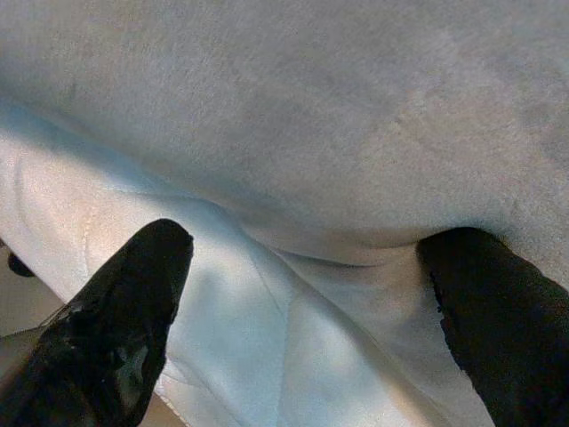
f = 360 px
**Which is farther out, the spot at [412, 369] or the spot at [452, 46]? Tell me briefly.**
I think the spot at [412, 369].

**Which is nearer in depth, the spot at [100, 210] or the spot at [286, 68]? Tell me briefly.**
The spot at [286, 68], by the look of it.

**what depth is the spot at [432, 264] at
No need to be exact. Tell me briefly.**
About 0.08 m from the camera.

**Calculate the distance from the spot at [202, 84] to the spot at [289, 59]. No need to be exact. Tell me briefly.**
About 0.02 m.

**Tell me how far into the scene the spot at [202, 84] sits, measured from the camera. No need to be exact. Tell me briefly.**
It's roughly 0.08 m from the lens.

**Tell me how far it is between the spot at [100, 210] and the spot at [286, 68]. No need to be exact. Tell me briefly.**
0.14 m or so.

